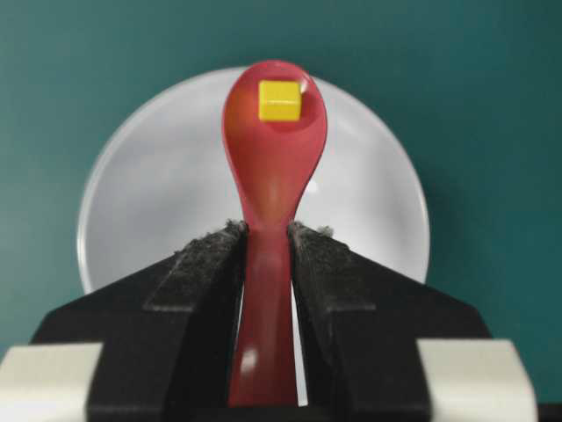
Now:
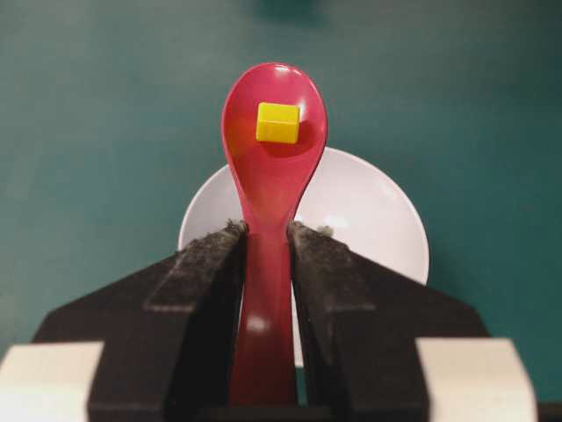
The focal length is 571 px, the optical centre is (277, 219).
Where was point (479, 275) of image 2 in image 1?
[503, 215]
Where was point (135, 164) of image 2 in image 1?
[37, 91]
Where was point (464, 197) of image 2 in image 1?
[485, 101]
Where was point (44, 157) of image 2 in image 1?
out of view
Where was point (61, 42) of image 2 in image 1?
out of view
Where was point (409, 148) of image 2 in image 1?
[410, 32]
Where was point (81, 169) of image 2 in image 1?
out of view
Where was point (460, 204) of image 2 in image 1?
[479, 112]
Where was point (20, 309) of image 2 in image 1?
out of view
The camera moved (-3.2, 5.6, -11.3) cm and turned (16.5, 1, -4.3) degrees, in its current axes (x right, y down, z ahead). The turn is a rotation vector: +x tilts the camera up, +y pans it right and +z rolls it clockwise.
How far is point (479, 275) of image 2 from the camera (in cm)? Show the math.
In image 1: (503, 215)
Lens distortion: small
Without the rotation = (503, 215) rotated by (-16.5, -1, 4.3) degrees = (495, 401)
Disparity in y = 401 - 275 = 126 px
Pixels from centre = 401 - 219 = 182 px
Depth = (focal length × move down - pixels from centre × move ahead) / disparity = (571 × 5.6 - 182 × (-11.3)) / 126 = (3197.6 - (-2056.6)) / 126 = 5254.2 / 126 = 41.7 cm
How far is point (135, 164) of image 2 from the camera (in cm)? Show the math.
In image 1: (37, 91)
Lens distortion: small
Without the rotation = (37, 91) rotated by (-16.5, -1, 4.3) degrees = (36, 240)
Disparity in x = 36 - 135 = -99 px
Pixels from centre = 36 - 277 = -241 px
Depth = (focal length × move right - pixels from centre × move ahead) / disparity = (571 × (-3.2) - (-241) × (-11.3)) / (-99) = (-1827.2 - 2723.3) / (-99) = -4550.5 / (-99) = 46.0 cm
